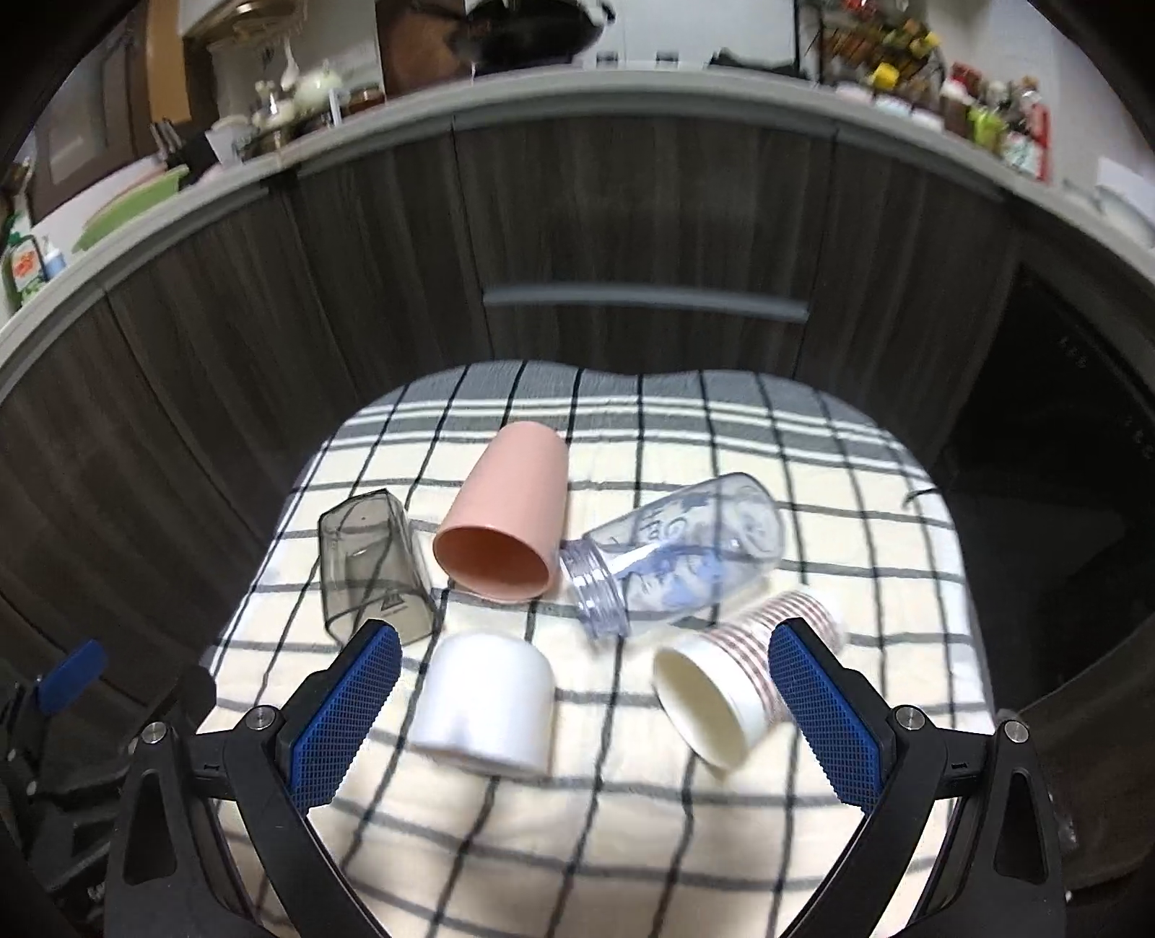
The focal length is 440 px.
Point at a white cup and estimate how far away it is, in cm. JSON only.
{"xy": [488, 696], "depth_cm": 17.8}
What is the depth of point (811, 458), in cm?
34.5
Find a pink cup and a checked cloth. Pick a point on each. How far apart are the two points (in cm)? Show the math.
Pink cup: pixel (504, 527), depth ≈ 23.2 cm
Checked cloth: pixel (577, 816), depth ≈ 18.7 cm
Difference in the image plane ≈ 15.5 cm
Depth difference = 23.2 - 18.7 = 4.5 cm
Total distance = √(difference in the image plane² + depth difference²) = √(15.5² + 4.5²) = 16.1 cm
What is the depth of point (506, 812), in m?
0.189
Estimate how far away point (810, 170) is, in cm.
47.2
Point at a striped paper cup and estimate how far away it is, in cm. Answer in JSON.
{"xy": [737, 677], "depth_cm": 17.1}
